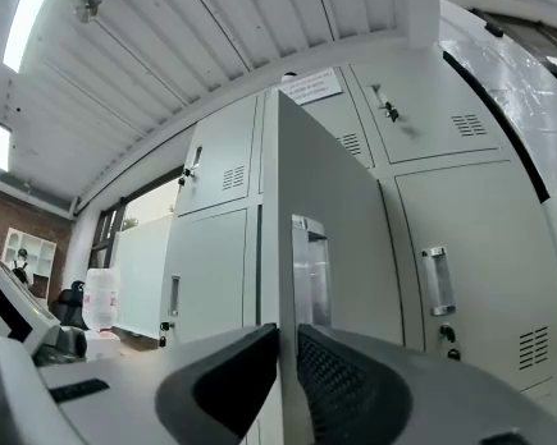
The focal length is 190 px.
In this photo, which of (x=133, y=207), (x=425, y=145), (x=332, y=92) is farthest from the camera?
(x=133, y=207)

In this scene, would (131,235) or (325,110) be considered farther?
(131,235)

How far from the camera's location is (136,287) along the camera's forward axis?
1.96 m

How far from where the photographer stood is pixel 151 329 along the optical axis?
1.62m

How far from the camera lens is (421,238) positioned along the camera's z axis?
27.5 cm

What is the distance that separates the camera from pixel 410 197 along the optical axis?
1.001ft

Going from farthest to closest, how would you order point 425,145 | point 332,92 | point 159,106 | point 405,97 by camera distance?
1. point 159,106
2. point 332,92
3. point 405,97
4. point 425,145

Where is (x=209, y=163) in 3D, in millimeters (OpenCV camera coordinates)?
(-221, -191, 594)

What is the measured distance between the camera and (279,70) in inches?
51.50

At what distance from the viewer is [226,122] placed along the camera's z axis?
650 mm

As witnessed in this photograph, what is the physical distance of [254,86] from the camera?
4.696ft

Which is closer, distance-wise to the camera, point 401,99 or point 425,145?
point 425,145

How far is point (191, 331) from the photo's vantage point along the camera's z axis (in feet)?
1.32

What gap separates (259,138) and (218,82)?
1.60 m

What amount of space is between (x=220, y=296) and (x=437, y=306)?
41.2 cm

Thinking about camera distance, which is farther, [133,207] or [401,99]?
[133,207]

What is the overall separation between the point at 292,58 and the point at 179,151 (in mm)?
1500

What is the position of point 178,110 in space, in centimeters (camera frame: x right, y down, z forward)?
(-108.2, -122.1, 184.2)

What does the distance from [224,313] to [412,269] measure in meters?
0.37

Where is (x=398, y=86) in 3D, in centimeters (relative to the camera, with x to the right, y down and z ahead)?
(30.6, -36.1, 39.8)

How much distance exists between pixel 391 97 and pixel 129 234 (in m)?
3.20

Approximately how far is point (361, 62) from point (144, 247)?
8.714 ft

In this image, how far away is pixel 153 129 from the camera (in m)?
2.04
